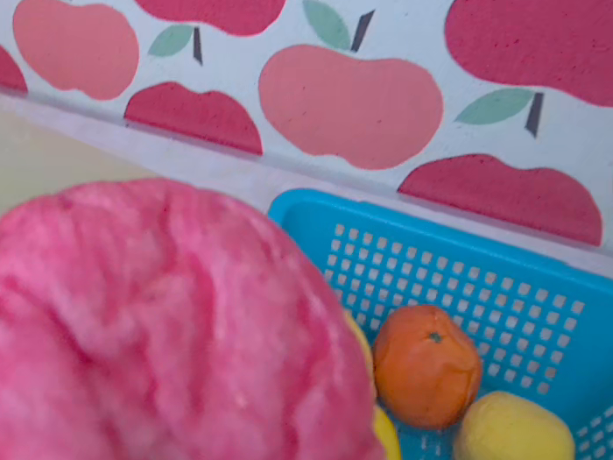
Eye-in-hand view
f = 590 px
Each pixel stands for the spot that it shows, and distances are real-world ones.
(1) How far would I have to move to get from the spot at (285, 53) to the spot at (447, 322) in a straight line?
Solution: around 306 millimetres
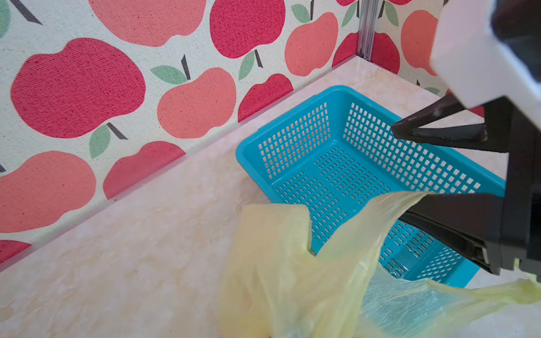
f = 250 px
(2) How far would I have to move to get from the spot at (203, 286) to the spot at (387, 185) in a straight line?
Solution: around 367 millimetres
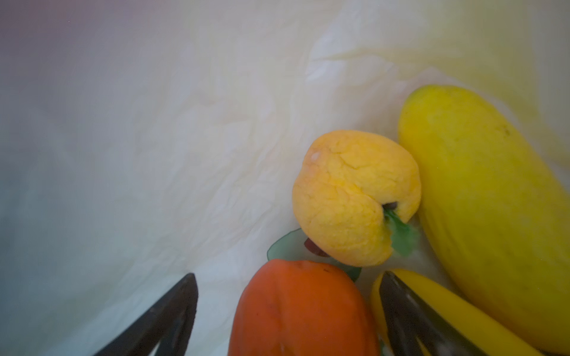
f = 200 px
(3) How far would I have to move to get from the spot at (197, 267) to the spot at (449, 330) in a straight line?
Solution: around 160 millimetres
